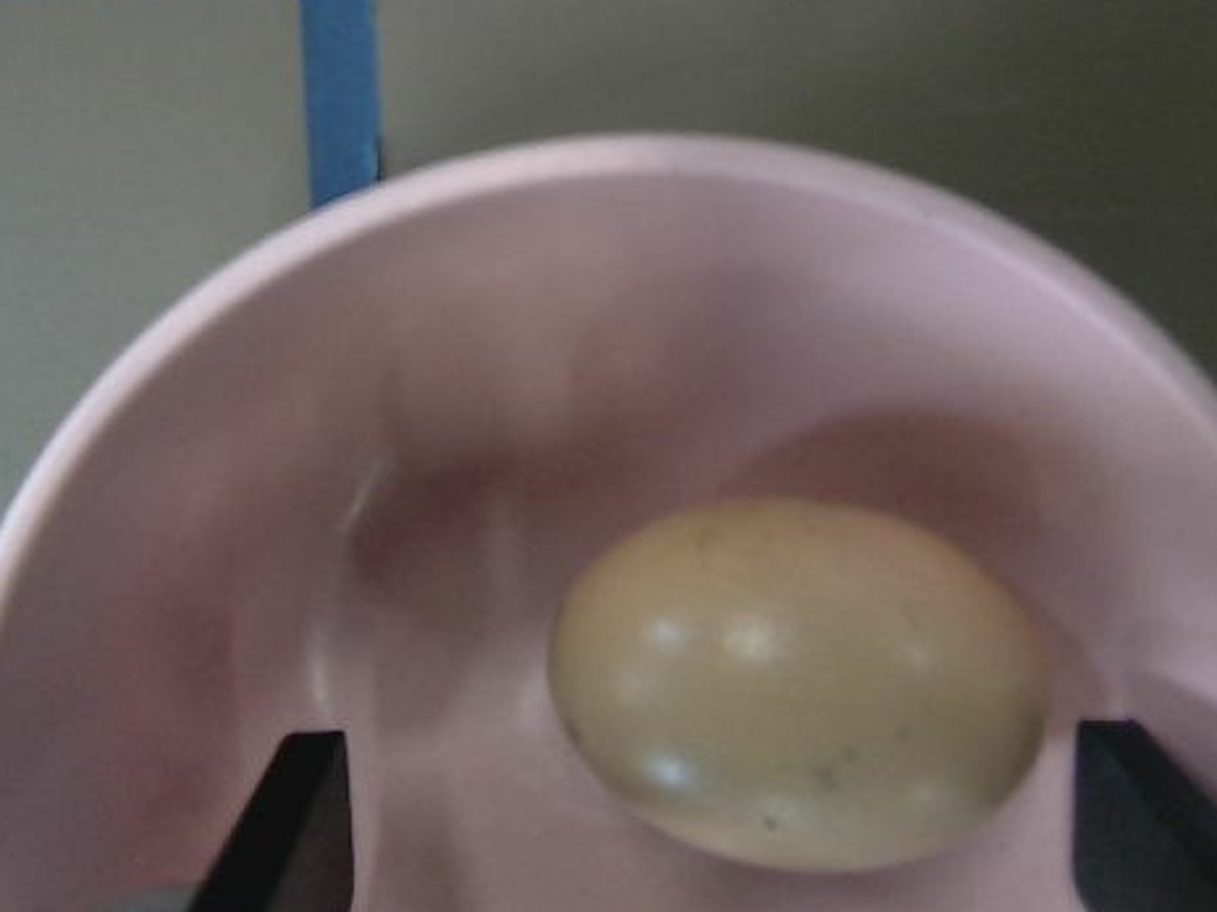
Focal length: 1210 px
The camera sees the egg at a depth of 13.3cm.
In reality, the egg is 5.7cm wide.
